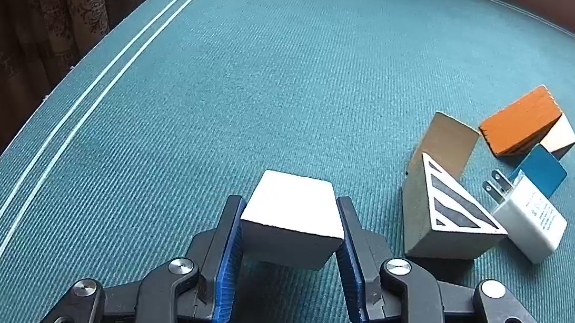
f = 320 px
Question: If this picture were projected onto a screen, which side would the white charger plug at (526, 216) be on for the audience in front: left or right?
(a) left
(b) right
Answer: (b) right

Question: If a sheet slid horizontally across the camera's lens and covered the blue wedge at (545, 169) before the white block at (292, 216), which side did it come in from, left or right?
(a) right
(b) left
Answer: (a) right

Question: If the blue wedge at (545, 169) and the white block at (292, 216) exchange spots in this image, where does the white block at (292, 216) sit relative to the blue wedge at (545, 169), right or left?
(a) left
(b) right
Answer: (b) right

